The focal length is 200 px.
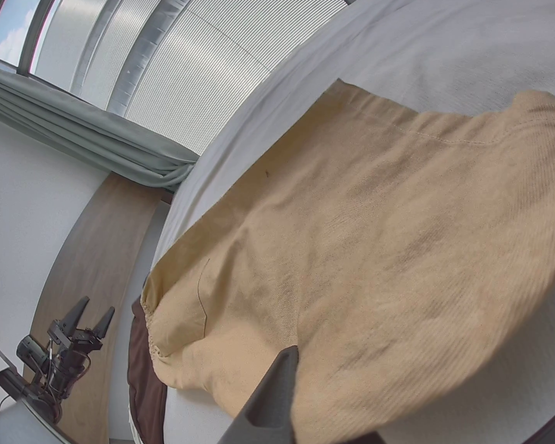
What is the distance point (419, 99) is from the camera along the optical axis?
5.11 inches

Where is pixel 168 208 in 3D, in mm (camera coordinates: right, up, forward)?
(-732, 101, 1272)

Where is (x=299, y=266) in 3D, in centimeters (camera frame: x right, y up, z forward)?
(1.8, -3.6, 15.9)

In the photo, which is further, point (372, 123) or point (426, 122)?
point (372, 123)

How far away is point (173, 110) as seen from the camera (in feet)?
3.525

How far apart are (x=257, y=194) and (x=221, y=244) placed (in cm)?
8.0

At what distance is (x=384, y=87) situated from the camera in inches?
6.77

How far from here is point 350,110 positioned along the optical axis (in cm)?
20.4

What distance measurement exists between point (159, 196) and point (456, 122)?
1.490 metres

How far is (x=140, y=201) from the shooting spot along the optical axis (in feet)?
3.788

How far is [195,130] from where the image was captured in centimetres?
119.2

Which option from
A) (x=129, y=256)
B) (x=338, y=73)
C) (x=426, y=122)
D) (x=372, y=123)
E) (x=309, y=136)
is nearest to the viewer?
(x=426, y=122)

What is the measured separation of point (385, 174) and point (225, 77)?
47.86 inches

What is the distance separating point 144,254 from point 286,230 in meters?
1.107

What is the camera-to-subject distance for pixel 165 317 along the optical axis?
0.266 metres

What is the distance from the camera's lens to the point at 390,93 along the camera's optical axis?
15.9 cm

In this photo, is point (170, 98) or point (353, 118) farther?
point (170, 98)

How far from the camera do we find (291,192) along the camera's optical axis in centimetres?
21.7

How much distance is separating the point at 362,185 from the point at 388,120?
79 mm

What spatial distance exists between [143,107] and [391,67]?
1361mm

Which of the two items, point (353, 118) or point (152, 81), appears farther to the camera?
point (152, 81)

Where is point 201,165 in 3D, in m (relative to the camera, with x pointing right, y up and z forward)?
(-0.380, 0.281, 0.967)

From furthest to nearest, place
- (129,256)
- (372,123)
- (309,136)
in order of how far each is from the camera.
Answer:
(129,256) > (309,136) > (372,123)
